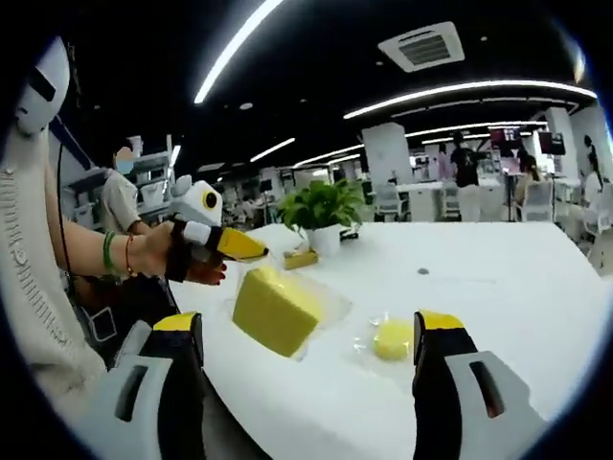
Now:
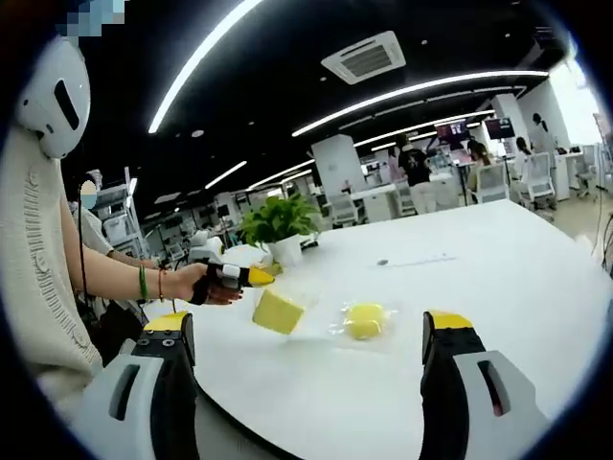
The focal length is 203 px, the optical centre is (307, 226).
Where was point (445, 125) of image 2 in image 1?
[499, 129]
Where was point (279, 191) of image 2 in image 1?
[325, 172]
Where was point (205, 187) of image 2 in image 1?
[250, 160]
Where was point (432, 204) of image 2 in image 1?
[476, 210]
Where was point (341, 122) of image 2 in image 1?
[394, 110]
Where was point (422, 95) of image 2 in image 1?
[478, 94]
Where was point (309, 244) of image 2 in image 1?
[349, 235]
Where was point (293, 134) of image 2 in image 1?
[345, 116]
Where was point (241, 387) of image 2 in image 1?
[249, 386]
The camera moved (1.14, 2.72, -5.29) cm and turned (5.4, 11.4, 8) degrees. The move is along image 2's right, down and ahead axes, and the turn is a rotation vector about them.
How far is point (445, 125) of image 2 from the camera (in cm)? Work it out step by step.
Match in image 1: (499, 129)
Lens distortion: too large to triangulate
Depth by eye ≈ 240.5 cm
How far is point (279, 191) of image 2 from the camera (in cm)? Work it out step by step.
Match in image 1: (325, 172)
Lens distortion: small
Corrected for the turn = (325, 172) rotated by (-5.4, -11.4, -8) degrees = (278, 193)
Disparity in y = 193 - 191 = 2 px, too small to triangulate
Depth by eye ≈ 567.3 cm
